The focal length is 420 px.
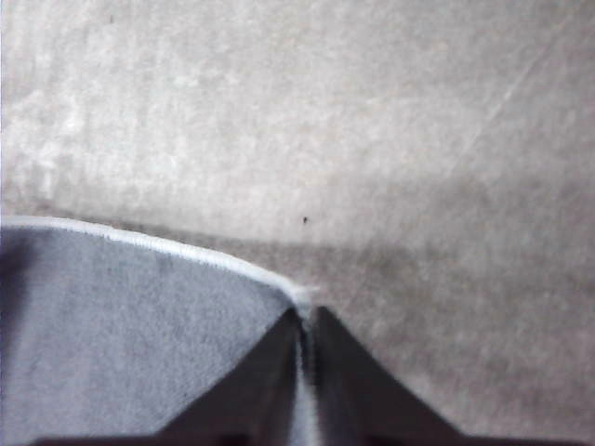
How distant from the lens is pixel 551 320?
0.332 feet

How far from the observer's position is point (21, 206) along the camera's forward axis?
260mm

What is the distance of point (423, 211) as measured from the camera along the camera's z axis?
0.121 m

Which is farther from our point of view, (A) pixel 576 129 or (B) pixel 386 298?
(B) pixel 386 298

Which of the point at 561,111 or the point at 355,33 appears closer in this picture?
the point at 561,111

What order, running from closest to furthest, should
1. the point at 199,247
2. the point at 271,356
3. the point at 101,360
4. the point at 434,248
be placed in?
the point at 271,356 → the point at 434,248 → the point at 199,247 → the point at 101,360

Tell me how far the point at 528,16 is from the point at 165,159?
14.6 cm

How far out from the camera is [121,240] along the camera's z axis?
0.194 metres

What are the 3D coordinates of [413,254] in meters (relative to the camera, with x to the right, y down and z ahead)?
(0.031, 0.009, 0.121)

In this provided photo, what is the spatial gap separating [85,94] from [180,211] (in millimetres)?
108

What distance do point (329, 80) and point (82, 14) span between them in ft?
0.608

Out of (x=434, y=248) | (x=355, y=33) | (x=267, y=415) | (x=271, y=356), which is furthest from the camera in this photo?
(x=355, y=33)

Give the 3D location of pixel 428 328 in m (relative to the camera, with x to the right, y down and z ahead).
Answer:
(0.034, 0.030, 0.117)

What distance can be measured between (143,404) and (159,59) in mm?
153

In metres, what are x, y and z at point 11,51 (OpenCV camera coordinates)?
(-0.209, -0.121, 0.298)

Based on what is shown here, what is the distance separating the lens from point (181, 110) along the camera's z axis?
18.6 cm

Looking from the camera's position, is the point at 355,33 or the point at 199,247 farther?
the point at 199,247

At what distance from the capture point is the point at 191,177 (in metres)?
0.177

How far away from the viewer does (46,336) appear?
0.220m

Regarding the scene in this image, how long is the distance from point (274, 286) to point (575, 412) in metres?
0.090

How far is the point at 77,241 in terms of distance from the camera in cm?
21.3

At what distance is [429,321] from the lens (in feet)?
0.383

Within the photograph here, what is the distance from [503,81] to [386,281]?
0.208 ft
